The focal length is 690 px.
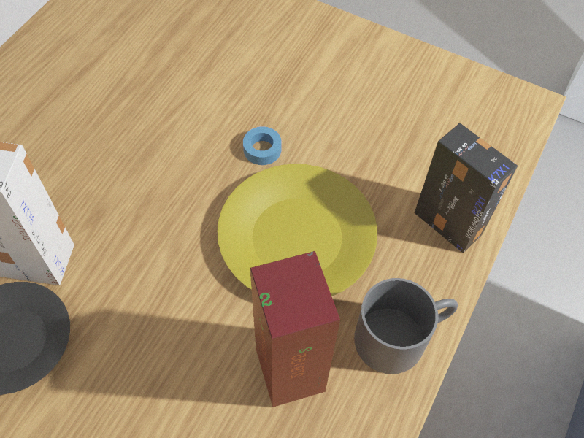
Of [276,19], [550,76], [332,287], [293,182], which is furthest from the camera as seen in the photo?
[550,76]

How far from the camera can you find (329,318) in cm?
62.4

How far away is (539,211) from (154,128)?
1051 millimetres

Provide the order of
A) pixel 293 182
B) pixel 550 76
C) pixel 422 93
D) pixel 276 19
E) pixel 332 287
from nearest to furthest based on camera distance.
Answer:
pixel 332 287 → pixel 293 182 → pixel 422 93 → pixel 276 19 → pixel 550 76

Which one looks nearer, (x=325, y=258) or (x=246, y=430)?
(x=246, y=430)

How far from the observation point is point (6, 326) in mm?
843

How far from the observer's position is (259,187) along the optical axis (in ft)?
3.086

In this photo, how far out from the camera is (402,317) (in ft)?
2.820

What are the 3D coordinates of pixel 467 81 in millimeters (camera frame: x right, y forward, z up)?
(272, 1068, 213)

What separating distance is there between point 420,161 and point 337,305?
25.7cm

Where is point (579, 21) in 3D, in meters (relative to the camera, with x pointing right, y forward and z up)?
(0.841, 2.018, 0.578)

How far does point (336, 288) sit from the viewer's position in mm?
859

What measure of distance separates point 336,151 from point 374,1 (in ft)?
3.926

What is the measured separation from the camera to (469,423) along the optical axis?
1411mm

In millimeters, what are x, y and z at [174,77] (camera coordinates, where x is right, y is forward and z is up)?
(-180, 1060, 217)

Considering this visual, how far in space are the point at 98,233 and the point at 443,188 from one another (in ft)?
1.488

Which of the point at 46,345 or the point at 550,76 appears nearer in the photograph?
the point at 46,345

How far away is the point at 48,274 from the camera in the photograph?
0.852 meters

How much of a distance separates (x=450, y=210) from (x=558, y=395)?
2.544 feet

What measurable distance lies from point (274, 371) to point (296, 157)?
1.249 ft

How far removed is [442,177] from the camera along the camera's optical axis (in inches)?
33.09

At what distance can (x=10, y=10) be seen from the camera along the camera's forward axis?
42.25 inches

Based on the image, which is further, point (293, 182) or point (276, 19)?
point (276, 19)
